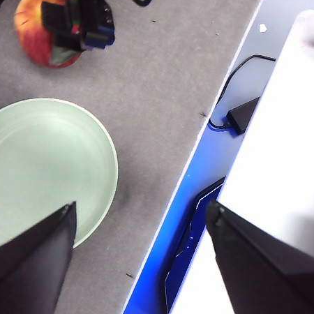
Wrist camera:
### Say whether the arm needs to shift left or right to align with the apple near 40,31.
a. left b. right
a.

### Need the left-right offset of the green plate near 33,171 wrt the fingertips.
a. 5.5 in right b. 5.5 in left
b.

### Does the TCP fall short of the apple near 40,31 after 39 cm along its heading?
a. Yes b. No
b.

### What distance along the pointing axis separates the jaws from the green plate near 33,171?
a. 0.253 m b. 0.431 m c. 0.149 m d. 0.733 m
a.

